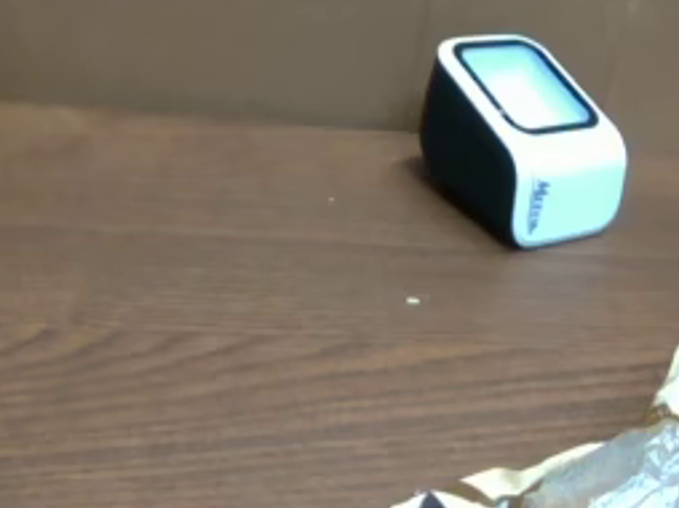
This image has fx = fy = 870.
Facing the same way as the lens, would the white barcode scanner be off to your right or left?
right
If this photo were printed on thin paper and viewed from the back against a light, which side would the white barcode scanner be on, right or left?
left
